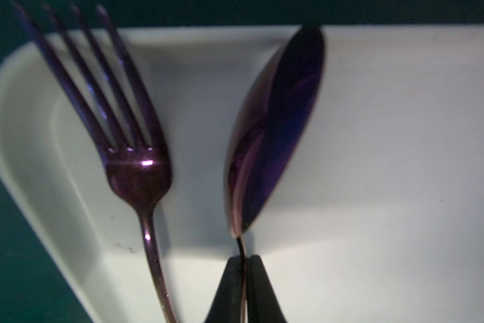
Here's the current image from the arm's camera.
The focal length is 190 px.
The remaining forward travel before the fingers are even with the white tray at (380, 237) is 18 mm.
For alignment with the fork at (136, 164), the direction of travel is left.
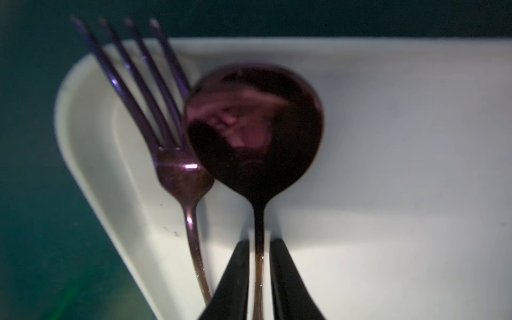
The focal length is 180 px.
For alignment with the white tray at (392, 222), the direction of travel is right.
